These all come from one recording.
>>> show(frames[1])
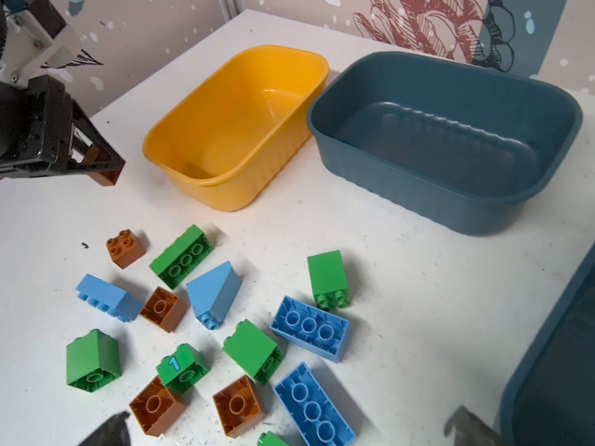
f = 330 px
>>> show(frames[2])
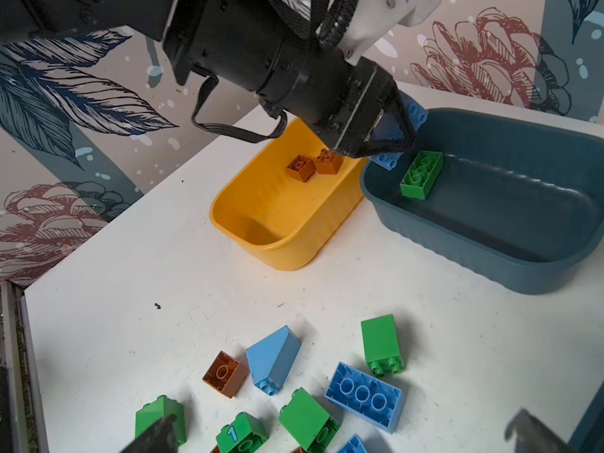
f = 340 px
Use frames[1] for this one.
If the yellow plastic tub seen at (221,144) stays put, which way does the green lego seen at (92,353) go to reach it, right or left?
right
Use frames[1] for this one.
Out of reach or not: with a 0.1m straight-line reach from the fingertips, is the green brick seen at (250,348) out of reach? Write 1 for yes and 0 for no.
1
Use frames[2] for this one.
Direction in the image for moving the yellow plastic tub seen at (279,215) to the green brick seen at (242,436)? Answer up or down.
down
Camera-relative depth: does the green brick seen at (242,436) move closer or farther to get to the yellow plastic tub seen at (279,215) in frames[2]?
farther
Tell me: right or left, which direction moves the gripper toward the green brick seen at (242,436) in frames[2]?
left
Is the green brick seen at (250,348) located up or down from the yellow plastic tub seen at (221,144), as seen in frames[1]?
down
